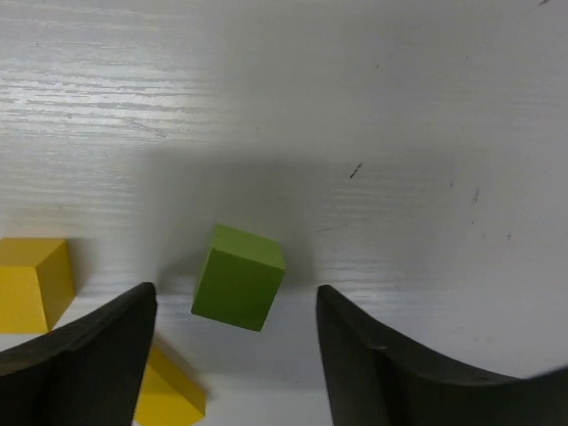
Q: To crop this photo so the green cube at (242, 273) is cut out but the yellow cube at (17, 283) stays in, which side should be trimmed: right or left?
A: right
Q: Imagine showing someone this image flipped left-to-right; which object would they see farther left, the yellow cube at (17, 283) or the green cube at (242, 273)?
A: the green cube
